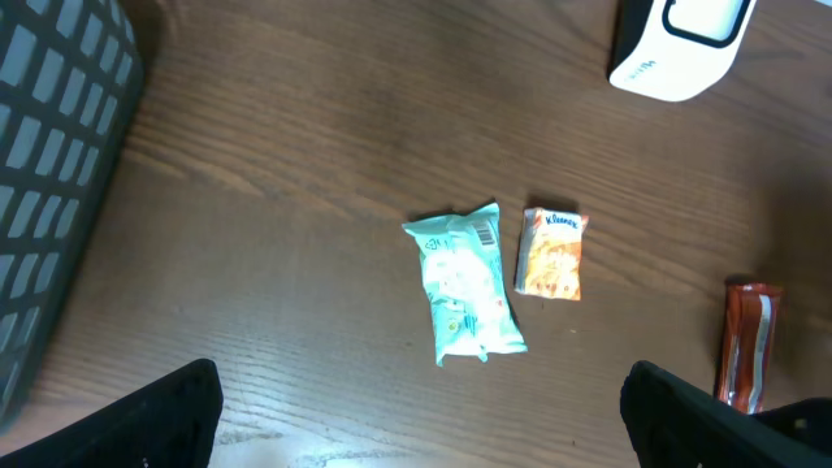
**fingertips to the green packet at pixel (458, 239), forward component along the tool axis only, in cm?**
22.8 cm.

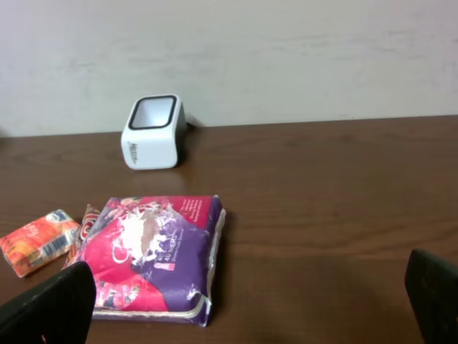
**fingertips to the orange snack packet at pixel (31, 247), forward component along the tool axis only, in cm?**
18.7 cm.

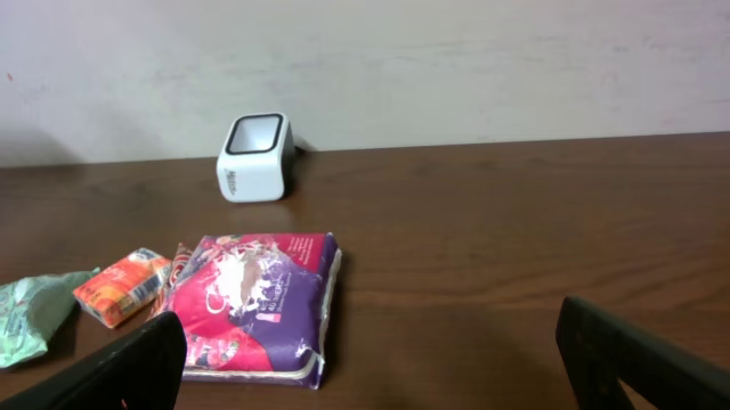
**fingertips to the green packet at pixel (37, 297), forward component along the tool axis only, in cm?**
17.8 cm.

